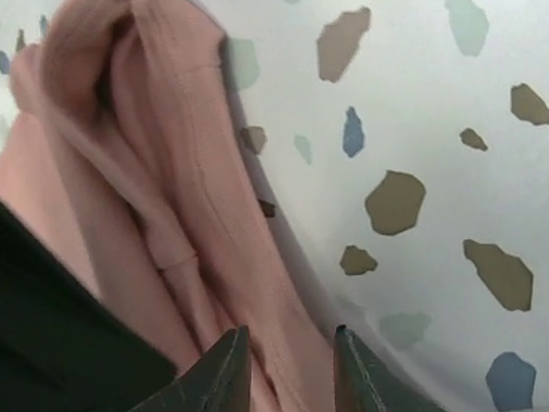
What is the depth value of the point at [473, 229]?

Depth: 0.128 metres.

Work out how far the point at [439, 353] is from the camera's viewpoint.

The camera is 0.140 metres from the point at [439, 353].

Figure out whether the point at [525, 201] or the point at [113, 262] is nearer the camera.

The point at [525, 201], by the look of it.

